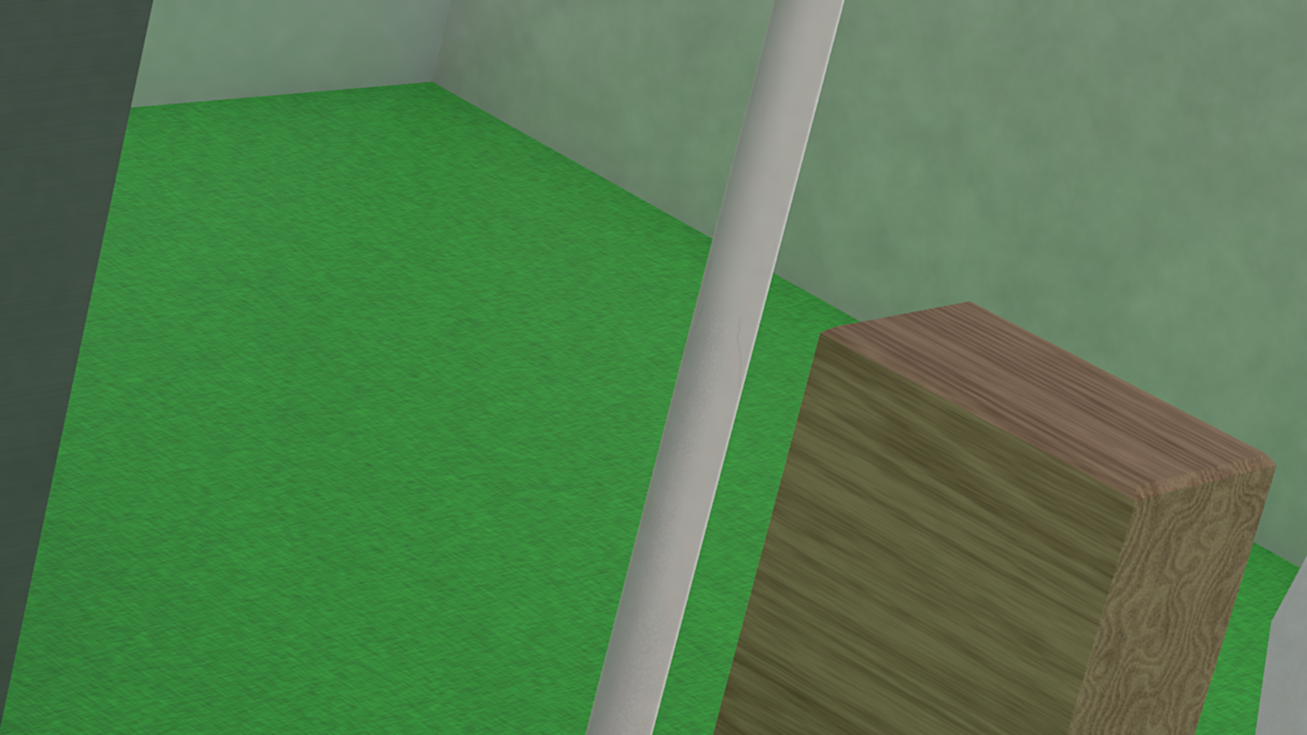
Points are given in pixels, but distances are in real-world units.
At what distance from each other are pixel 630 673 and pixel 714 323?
0.06 metres

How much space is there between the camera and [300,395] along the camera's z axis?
12.194ft

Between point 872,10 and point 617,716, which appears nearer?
point 617,716

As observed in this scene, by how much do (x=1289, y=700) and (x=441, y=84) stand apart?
3.63 metres

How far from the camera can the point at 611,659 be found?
2.453ft

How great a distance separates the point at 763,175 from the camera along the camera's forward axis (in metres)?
0.72

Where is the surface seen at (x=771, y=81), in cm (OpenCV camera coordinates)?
(1.7, -4.1, 71.4)

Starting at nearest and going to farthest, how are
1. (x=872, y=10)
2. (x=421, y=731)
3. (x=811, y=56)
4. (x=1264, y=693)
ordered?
1. (x=811, y=56)
2. (x=1264, y=693)
3. (x=421, y=731)
4. (x=872, y=10)

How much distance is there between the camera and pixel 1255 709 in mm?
3593

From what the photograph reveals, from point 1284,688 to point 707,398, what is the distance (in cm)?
17.3

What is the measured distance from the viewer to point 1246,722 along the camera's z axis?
356.7cm

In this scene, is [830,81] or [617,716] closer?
[617,716]

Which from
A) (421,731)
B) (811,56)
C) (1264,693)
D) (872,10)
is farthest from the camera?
(872,10)

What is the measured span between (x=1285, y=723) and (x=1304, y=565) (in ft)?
0.09

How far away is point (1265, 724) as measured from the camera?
865mm

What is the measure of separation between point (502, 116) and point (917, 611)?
92.72 inches

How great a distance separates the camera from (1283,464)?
387.4 centimetres

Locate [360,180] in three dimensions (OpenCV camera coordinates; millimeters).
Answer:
(-244, -156, 4189)

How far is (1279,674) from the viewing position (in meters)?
0.86

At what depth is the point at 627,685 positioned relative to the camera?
2.450 feet

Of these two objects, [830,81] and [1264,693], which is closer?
[1264,693]

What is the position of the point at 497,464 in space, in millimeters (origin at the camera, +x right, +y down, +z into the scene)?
(-115, 72, 3683)

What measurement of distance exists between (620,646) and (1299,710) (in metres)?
0.16
